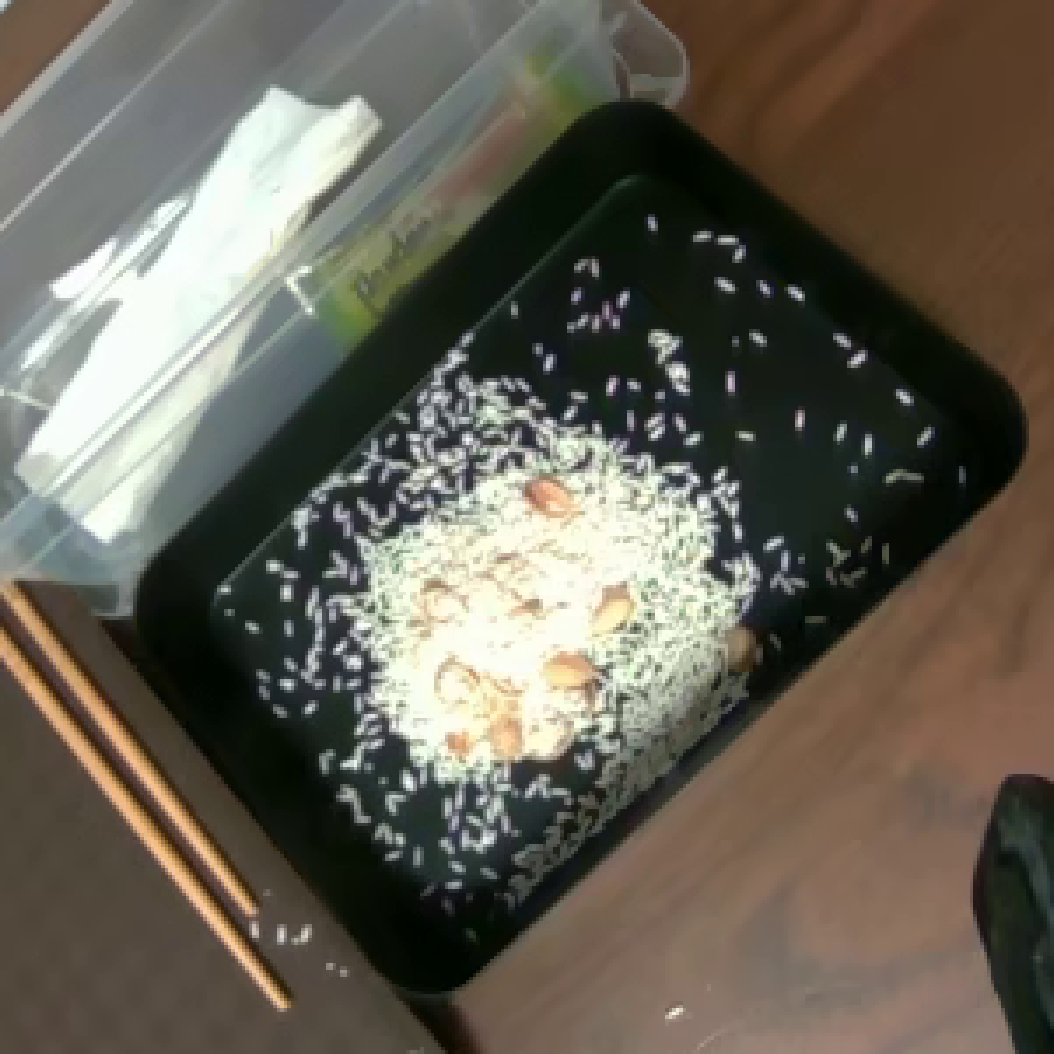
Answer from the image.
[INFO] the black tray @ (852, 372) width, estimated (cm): 18.9
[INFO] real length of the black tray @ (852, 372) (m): 0.287
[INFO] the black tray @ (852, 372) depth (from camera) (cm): 38.7
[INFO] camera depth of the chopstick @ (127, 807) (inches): 17.7
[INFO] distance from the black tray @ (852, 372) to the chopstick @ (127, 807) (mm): 318
